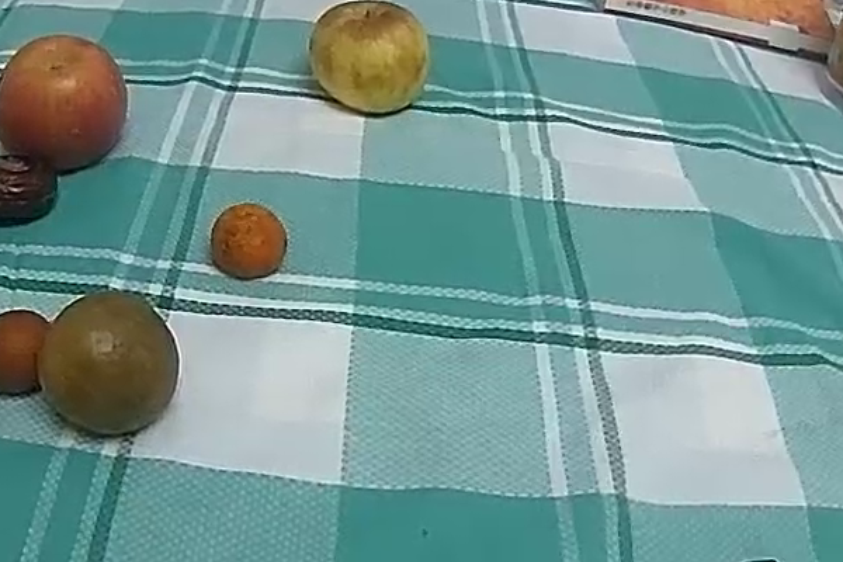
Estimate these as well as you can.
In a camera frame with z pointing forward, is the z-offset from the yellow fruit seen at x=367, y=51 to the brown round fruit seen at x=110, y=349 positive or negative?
negative
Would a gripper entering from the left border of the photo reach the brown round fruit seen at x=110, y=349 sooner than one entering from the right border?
yes
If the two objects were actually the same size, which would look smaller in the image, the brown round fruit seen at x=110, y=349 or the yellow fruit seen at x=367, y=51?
the yellow fruit
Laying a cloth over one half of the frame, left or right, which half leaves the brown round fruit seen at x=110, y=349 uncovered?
right
